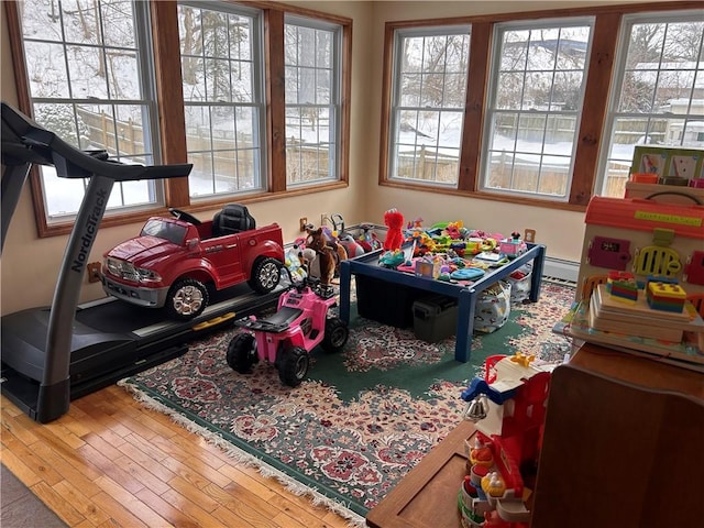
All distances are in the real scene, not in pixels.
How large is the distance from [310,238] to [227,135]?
1.15m

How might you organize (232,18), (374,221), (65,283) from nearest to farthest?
(65,283) < (232,18) < (374,221)

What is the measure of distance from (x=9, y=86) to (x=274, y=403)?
239 cm

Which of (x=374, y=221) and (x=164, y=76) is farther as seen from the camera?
(x=374, y=221)

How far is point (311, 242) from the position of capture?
4223 mm

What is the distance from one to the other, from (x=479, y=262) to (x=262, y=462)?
6.69 ft

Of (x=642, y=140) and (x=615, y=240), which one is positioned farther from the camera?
(x=642, y=140)

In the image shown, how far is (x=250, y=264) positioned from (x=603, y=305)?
2759 millimetres

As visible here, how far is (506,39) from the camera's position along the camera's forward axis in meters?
4.77

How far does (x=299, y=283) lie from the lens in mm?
3189

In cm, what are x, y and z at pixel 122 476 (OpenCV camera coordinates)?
(-94, 87, 212)

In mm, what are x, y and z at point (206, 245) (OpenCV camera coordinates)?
(-939, -117, 3355)

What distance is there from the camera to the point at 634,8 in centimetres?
405

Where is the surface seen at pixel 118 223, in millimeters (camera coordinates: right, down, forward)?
(-1635, -281, 3643)

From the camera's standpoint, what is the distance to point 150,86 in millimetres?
3744

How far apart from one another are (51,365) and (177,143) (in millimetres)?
2027

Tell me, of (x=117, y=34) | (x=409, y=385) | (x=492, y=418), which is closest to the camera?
(x=492, y=418)

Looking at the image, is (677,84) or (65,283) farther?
(677,84)

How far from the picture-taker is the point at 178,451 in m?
2.28

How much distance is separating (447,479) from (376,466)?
2.72 ft

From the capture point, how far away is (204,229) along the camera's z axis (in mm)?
3805

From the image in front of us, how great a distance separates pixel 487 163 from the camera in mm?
5117

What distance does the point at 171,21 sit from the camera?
3.69 metres
